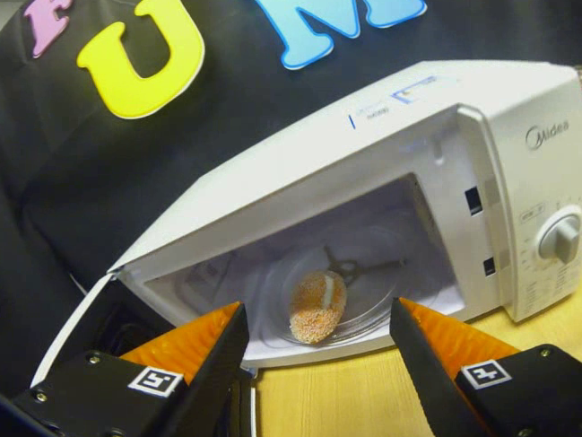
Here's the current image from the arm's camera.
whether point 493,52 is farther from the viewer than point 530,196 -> yes
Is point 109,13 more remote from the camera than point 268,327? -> yes
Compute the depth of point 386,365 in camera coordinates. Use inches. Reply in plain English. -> 10.1 inches or so.
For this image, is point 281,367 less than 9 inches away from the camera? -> no
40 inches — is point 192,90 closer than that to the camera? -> yes
